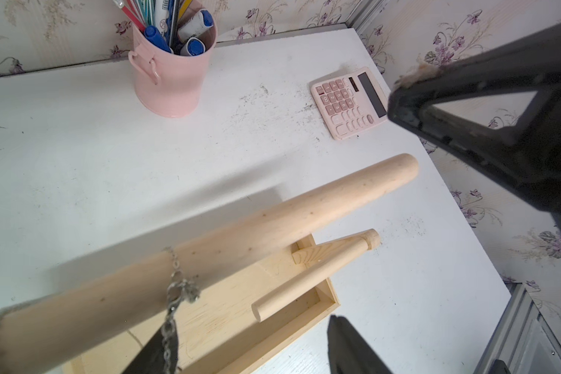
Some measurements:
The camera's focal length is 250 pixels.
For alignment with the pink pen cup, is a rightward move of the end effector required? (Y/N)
N.
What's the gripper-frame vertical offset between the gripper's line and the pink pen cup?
Up: 0.064 m.
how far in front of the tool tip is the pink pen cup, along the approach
0.253 m.
